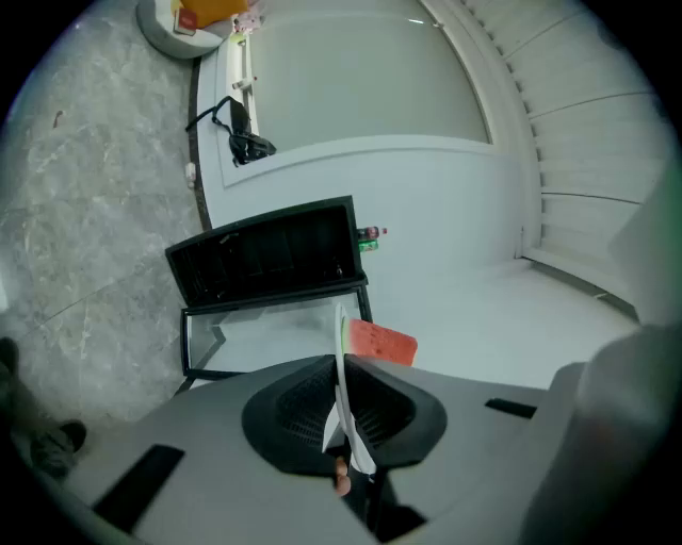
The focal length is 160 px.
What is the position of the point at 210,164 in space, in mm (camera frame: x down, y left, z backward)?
(-755, 903, -800)

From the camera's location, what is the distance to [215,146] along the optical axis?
2.505ft

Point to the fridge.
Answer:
[268, 261]

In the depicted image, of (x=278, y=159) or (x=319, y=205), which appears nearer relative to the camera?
(x=319, y=205)

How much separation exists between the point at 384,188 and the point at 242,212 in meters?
0.950

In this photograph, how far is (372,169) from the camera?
0.915 meters

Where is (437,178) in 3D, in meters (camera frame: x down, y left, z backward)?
(-0.670, -0.674, -0.935)

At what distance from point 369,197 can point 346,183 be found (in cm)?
16.7

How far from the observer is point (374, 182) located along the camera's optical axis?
940mm

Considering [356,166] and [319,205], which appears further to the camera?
[356,166]

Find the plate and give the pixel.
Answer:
[341, 367]

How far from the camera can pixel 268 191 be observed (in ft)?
3.007

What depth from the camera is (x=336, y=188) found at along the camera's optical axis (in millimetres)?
945

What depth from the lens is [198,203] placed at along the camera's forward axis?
87.5cm

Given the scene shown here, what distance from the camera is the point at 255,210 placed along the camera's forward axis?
949 mm

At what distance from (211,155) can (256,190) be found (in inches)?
17.88

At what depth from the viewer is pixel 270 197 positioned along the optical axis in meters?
0.932

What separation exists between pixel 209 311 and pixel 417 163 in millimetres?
1533

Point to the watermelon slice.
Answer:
(380, 344)
